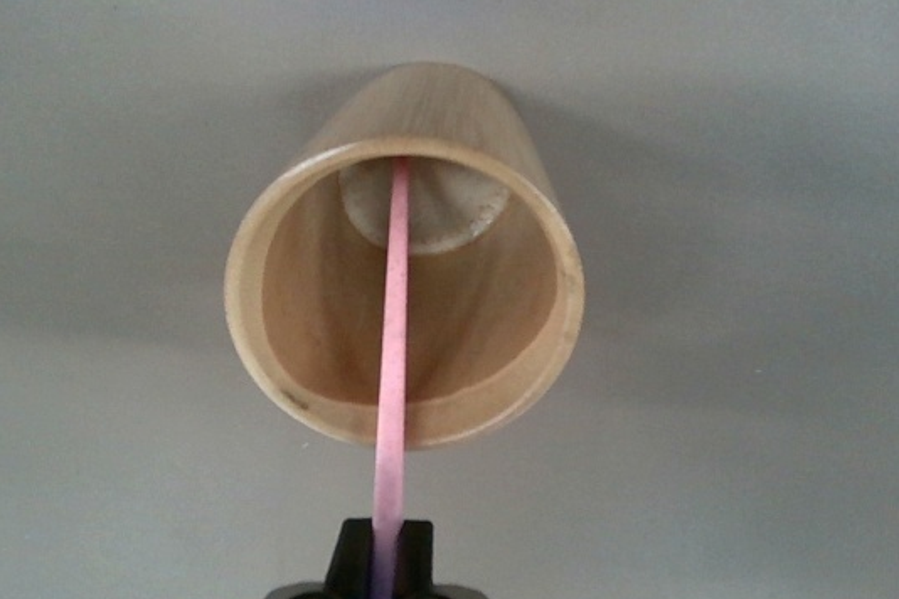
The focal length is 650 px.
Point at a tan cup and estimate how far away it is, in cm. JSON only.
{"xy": [494, 303], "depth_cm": 20.7}
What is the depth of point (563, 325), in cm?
15.0
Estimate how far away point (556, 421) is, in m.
0.316
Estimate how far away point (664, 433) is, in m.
0.317
